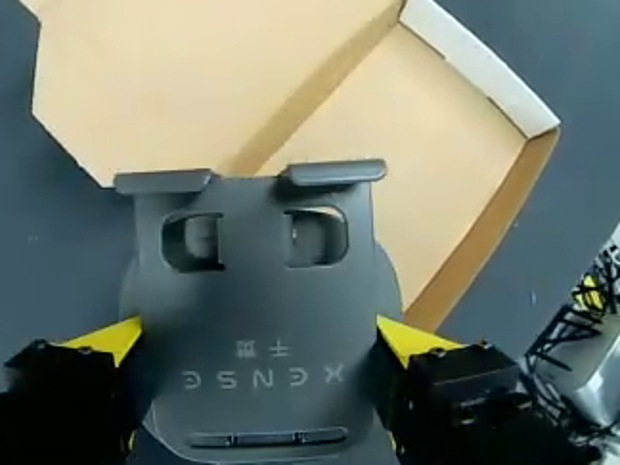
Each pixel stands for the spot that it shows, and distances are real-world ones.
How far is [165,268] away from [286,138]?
0.178 m

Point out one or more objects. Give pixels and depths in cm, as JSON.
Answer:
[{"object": "phone stand", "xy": [247, 284], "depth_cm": 8.9}]

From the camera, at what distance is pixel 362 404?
0.101 meters

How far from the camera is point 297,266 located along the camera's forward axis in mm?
90

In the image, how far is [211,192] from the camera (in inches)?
3.44

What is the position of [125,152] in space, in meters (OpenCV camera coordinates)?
(-0.094, -0.040, 0.188)

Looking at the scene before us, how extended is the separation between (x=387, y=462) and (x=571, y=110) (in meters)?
0.311

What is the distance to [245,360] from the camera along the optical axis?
9.0 centimetres

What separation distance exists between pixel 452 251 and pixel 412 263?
0.100 ft

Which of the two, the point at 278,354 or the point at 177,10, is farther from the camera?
the point at 177,10

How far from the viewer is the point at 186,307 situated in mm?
87

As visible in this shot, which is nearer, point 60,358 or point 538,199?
point 60,358

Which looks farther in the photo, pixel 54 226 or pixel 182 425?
pixel 54 226

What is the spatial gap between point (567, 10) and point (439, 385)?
0.386m

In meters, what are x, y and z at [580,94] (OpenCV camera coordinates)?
(0.241, -0.108, 0.281)

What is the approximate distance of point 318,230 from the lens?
95mm

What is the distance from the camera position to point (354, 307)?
0.093 metres

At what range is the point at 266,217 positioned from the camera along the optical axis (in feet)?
0.293
